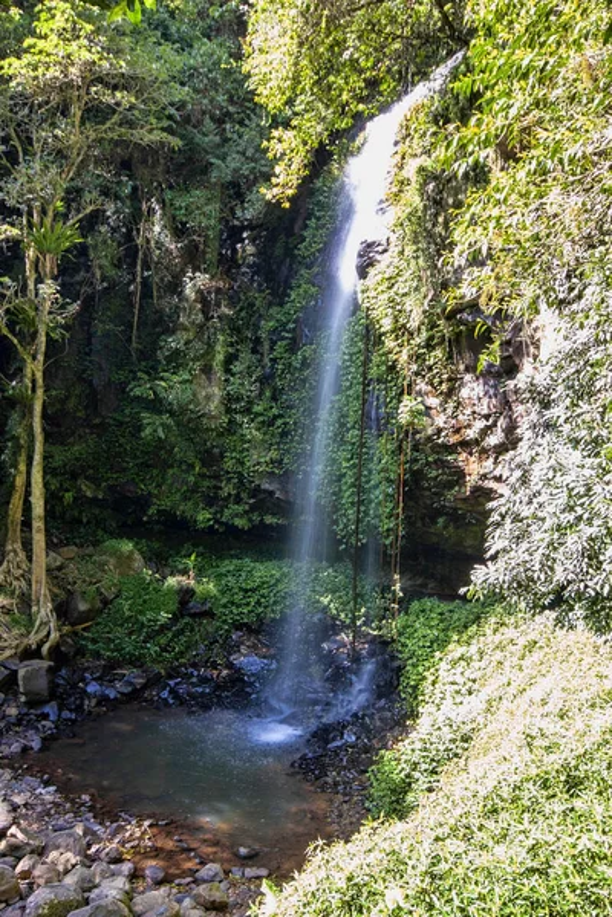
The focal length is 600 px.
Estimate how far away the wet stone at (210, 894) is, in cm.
407.4
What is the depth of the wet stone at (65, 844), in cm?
448.6
